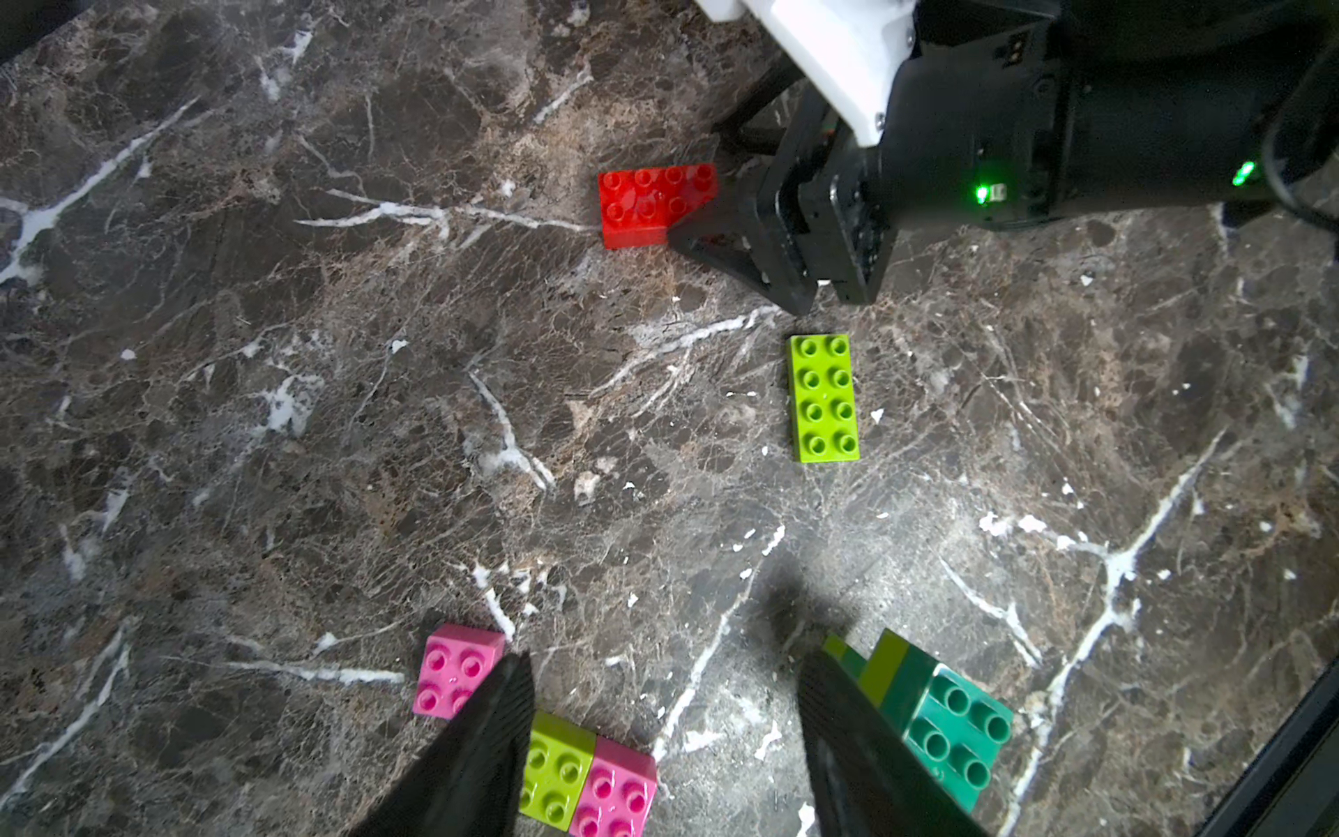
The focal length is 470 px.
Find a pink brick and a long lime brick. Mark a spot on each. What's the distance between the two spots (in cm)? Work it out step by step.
Pink brick: at (456, 672), depth ≈ 21.4 cm
Long lime brick: at (823, 397), depth ≈ 24.9 cm
Difference in the image plane ≈ 21.5 cm
Depth difference = 24.9 - 21.4 = 3.5 cm
Distance = √(difference in the image plane² + depth difference²) = √(21.5² + 3.5²) = 21.8 cm
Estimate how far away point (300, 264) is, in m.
0.253
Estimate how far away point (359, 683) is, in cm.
23.0
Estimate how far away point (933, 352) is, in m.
0.266
